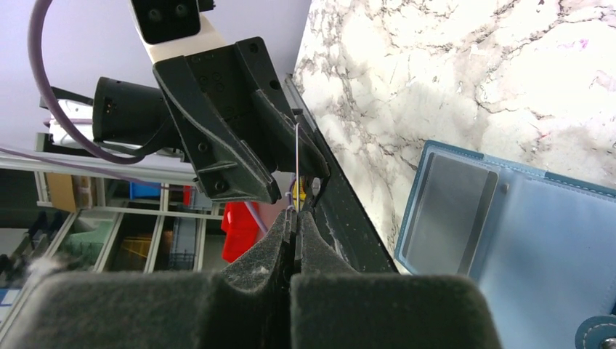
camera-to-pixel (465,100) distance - 21.9cm
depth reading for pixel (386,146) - 30.7cm
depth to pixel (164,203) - 254.5cm
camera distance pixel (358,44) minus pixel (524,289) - 23.4cm
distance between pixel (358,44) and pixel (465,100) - 21.0cm
